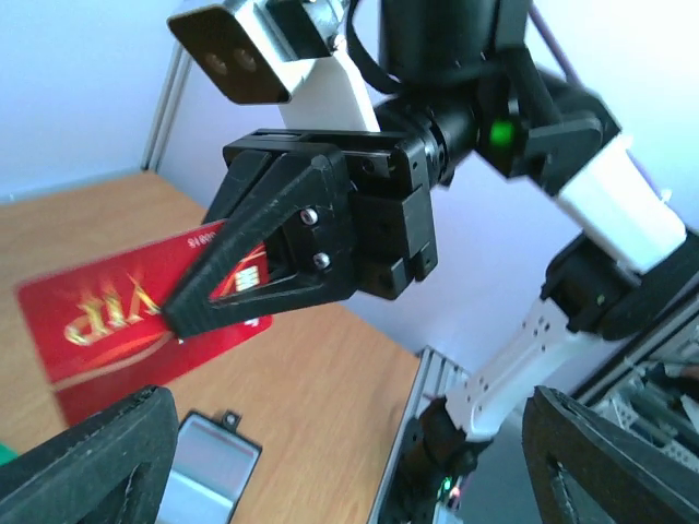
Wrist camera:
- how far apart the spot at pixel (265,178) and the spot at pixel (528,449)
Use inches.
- About 4.9 inches apart.
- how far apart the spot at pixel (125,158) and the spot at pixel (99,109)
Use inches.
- About 5.7 inches apart.
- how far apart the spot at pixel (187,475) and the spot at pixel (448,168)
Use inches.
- About 17.1 inches apart.
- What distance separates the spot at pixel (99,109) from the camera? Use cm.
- Roughly 74.7 centimeters.
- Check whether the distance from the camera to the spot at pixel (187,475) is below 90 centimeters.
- yes
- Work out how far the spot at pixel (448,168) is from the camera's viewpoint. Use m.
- Around 0.230 meters.
